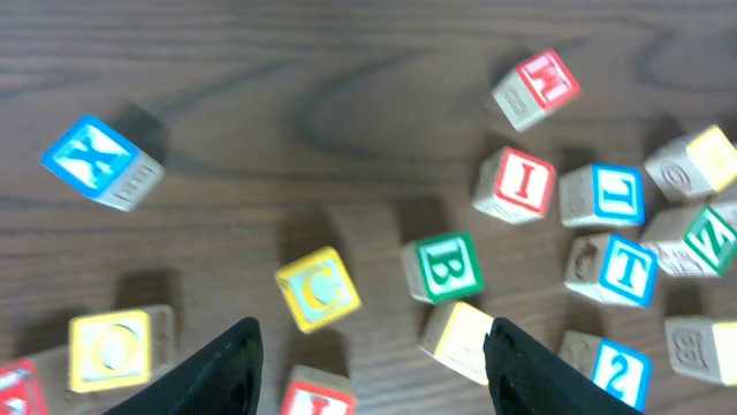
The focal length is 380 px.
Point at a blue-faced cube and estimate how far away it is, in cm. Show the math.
Position in the image: (96, 160)
Endpoints: (82, 193), (123, 138)
Size in the image = √((123 − 82)² + (193 − 138)²) = 69 px
Real size ≈ 3.0 cm
Depth = focal length × real size ÷ size in the image = 380 × 3.0 ÷ 69 = 16.5 cm
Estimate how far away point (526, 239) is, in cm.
22.5
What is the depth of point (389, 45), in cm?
23.6
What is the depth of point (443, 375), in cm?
20.3
